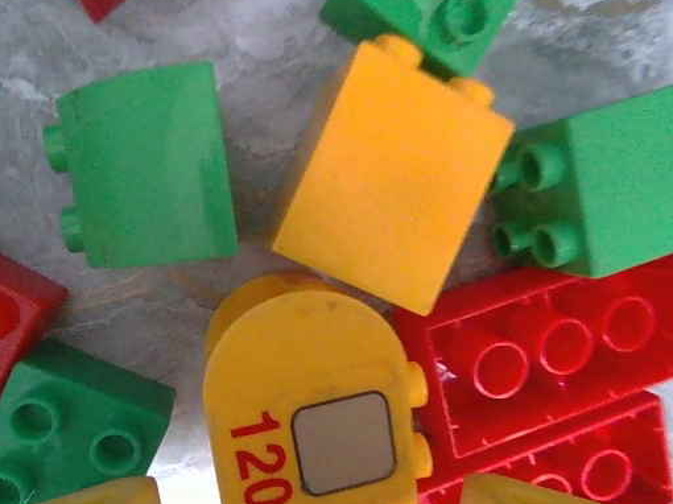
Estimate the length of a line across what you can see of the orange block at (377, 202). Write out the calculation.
Physical span ≈ 3.8 cm
Edges: (342, 280), (434, 77)
Apparent span = √((434 - 342)² + (280 - 77)²) = 223 px
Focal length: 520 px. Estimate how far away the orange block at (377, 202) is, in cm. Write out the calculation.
Depth = focal length × physical span / apparent span = 520 × 3.8 / 223 = 8.9 cm
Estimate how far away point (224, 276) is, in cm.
12.0
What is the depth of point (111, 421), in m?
0.102
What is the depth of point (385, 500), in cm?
10.1
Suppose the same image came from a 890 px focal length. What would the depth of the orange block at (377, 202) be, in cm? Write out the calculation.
Depth = focal length × physical span / apparent span = 890 × 3.8 / 223 = 15.2 cm
